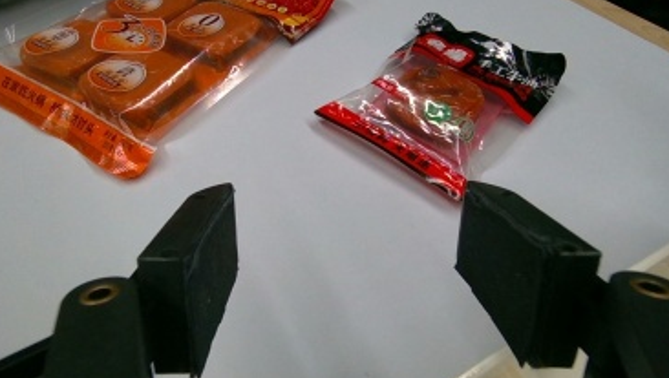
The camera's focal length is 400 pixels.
distance camera to point (300, 183): 23 centimetres.
depth reading for point (293, 256): 20 centimetres.
the orange packet at (139, 46) range from camera: 28 centimetres.
distant one of point (454, 84), point (203, 245): Point (454, 84).
